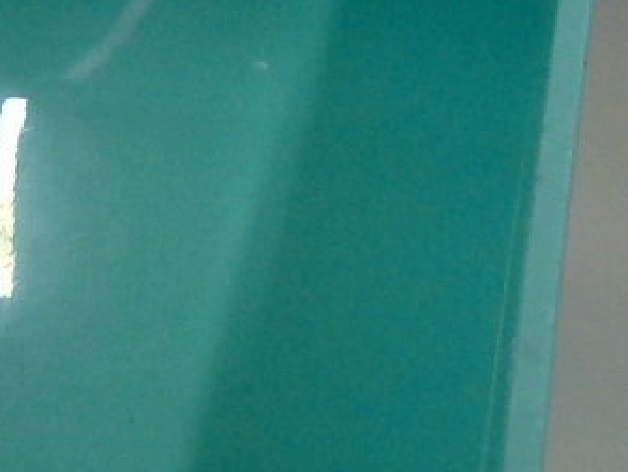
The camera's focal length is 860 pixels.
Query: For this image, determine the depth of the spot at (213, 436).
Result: 18.5 cm
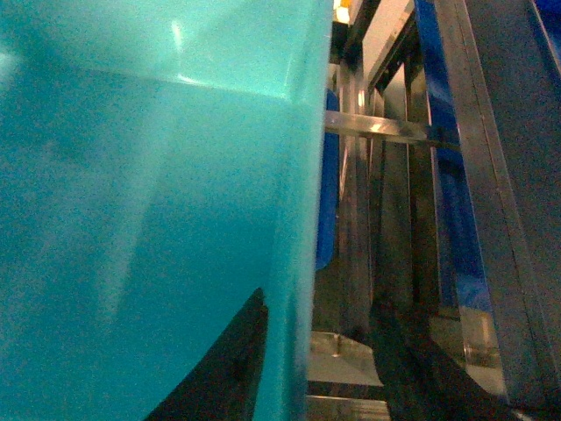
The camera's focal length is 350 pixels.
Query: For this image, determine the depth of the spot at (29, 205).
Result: 18.5 cm
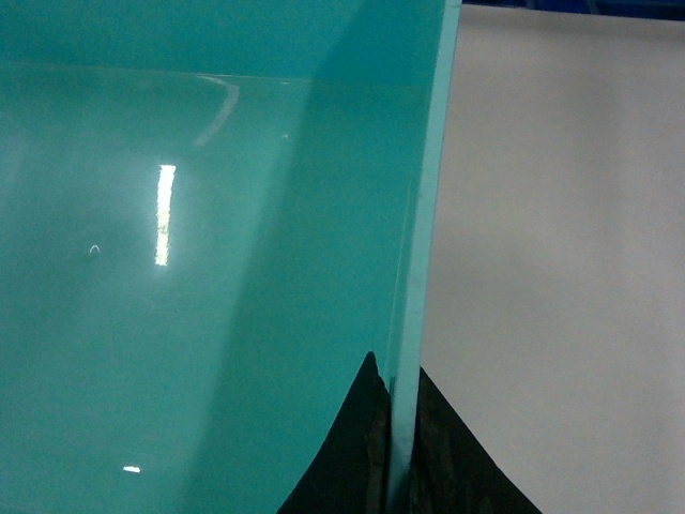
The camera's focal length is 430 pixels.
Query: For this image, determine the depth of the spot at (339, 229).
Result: 19.6 cm
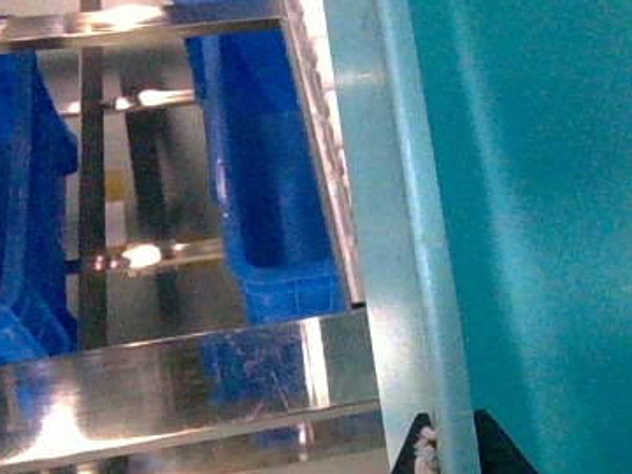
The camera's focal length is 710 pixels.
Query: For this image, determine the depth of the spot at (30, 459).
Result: 25.5 cm
